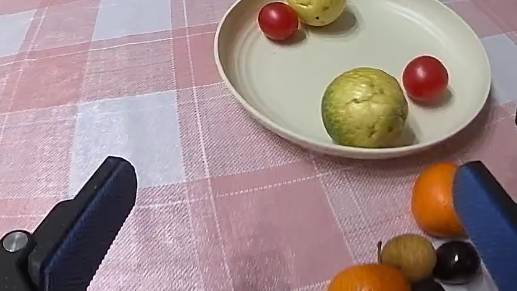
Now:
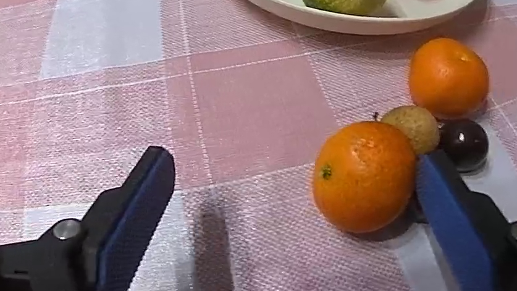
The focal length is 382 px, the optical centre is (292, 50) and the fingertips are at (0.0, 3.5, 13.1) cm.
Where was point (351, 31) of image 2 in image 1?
[363, 157]
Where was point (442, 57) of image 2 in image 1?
[441, 187]
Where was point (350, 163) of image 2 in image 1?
out of view
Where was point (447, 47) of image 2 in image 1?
[446, 177]
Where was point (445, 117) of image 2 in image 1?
[443, 236]
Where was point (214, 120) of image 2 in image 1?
[235, 243]
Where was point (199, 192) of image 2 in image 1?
out of view
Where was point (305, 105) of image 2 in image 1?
[317, 229]
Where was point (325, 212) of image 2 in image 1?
out of view
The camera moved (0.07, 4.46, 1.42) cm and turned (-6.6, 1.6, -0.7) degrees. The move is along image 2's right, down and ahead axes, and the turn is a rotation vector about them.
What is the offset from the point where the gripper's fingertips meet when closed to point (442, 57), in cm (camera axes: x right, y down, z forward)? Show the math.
Match in image 1: (441, 187)
Lens distortion: too large to triangulate
Depth ≈ 16.2 cm
Right of the camera ≈ 6.7 cm
Down from the camera ≈ 0.3 cm
Offset = (right, down, depth) - fingertips = (6.7, 0.3, 16.2) - (0.0, 3.5, 13.1) = (6.7, -3.2, 3.1) cm
If I closed now, would that point be between the fingertips? no
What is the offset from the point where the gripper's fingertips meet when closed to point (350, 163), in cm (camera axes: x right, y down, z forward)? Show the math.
Match in image 1: out of view, so can't triangulate
Depth ≈ 11.6 cm
Right of the camera ≈ 1.8 cm
Down from the camera ≈ 3.6 cm
Offset = (right, down, depth) - fingertips = (1.8, 3.6, 11.6) - (0.0, 3.5, 13.1) = (1.8, 0.1, -1.5) cm
If I closed now, would that point be between the fingertips? yes
